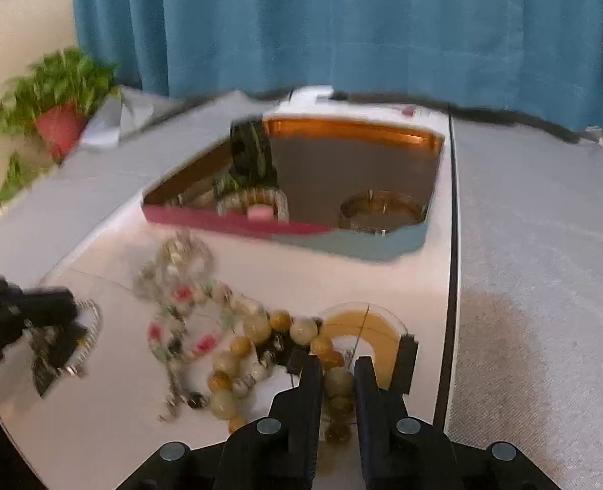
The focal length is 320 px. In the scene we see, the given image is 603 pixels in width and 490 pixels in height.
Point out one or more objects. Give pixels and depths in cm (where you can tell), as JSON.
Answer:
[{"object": "clear round disc", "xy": [365, 333]}, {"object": "potted plant", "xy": [56, 106]}, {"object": "yellow stone bead bracelet", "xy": [253, 351]}, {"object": "pink-rimmed tin tray", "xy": [304, 231], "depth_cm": 19.0}]

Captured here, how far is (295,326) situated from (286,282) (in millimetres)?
41

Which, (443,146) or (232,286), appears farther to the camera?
(443,146)

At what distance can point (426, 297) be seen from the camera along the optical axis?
156mm

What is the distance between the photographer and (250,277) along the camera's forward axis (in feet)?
0.606

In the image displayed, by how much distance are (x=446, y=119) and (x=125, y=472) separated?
565 millimetres

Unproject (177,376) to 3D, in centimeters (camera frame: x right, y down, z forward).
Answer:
(-6.0, 6.0, 13.2)

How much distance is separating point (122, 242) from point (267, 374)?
0.188 m

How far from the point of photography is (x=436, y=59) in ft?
1.359

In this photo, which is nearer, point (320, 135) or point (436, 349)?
point (436, 349)

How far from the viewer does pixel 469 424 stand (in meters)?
0.098

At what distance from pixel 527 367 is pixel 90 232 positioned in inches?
14.58

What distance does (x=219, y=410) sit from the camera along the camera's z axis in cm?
11.1

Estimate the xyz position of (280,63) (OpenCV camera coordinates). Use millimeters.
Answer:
(-51, -372, 567)

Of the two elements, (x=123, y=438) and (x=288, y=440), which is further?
(x=123, y=438)

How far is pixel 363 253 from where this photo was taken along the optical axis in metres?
0.182

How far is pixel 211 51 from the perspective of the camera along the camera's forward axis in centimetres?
61.7

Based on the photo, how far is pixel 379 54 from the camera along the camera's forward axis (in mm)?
455
